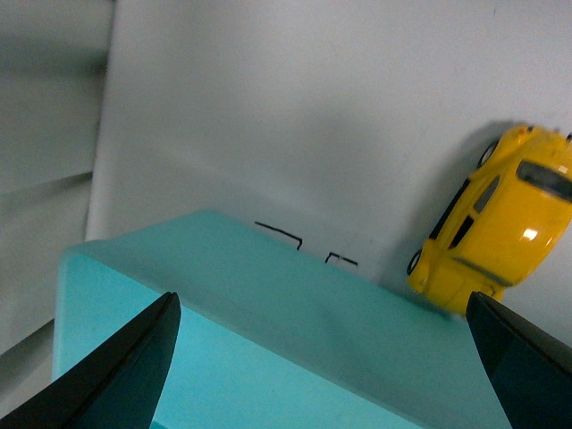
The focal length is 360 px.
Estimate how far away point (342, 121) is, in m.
0.199
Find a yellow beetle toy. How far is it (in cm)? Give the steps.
Pixel: (493, 224)
Endpoints: (444, 309), (563, 136)
Apparent size = √((563 − 444)² + (309 − 136)²) = 210 px
Real size ≈ 9.2 cm
Distance = focal length × real size / apparent size = 360 × 9.2 / 210 = 15.8 cm
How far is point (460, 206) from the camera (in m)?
0.167
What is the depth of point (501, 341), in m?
0.085
